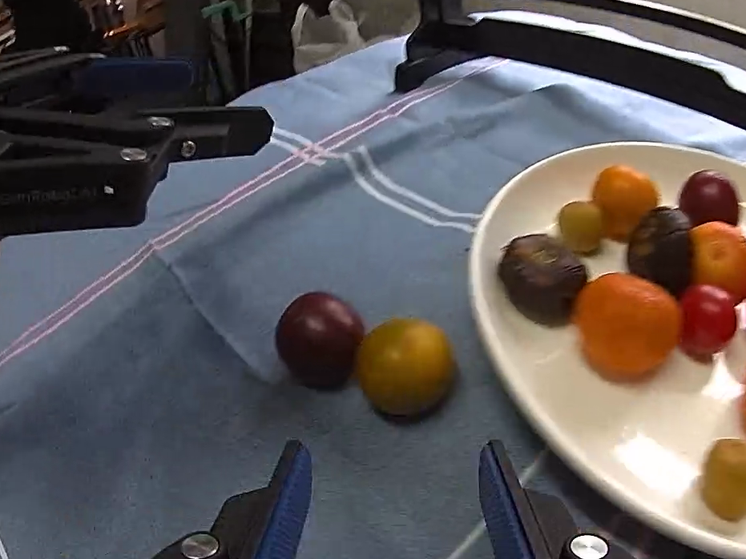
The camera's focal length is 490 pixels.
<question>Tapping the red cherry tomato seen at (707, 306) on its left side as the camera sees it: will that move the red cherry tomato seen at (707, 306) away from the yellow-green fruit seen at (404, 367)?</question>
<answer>yes</answer>
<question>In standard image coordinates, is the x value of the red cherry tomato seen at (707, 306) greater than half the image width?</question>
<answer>yes</answer>
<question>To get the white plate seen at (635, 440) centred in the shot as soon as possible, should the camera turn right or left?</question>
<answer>right</answer>
